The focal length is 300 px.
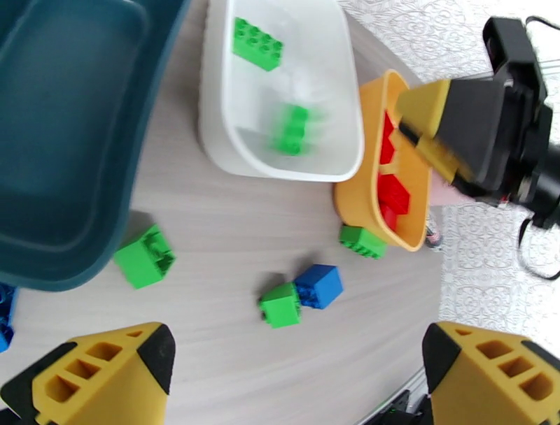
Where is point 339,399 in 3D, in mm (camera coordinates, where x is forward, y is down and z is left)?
(353, 280, -75)

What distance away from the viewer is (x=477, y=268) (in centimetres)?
62.6

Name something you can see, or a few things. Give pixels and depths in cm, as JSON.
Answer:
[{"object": "blue brick", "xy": [319, 286], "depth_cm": 28.6}, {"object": "yellow tub", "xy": [363, 202], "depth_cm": 31.4}, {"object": "teal tub", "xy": [62, 125], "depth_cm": 15.7}]

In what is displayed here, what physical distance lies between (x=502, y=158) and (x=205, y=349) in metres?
0.264

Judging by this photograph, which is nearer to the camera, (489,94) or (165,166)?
(489,94)

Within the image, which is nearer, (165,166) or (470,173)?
(470,173)

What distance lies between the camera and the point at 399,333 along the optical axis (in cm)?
49.1

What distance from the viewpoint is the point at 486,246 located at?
611 mm

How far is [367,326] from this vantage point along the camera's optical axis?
0.408 meters

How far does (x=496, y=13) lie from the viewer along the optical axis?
370 mm

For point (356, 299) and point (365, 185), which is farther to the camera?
point (356, 299)

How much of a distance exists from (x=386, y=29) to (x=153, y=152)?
1.752 feet

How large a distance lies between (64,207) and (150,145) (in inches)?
3.41

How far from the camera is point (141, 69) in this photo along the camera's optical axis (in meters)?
0.187

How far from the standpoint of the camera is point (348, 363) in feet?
1.221

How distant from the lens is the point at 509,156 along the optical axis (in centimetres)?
13.1

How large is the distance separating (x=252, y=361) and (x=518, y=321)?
2.295 feet

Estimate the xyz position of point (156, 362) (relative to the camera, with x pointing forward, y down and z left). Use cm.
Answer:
(7.9, 5.1, 4.3)
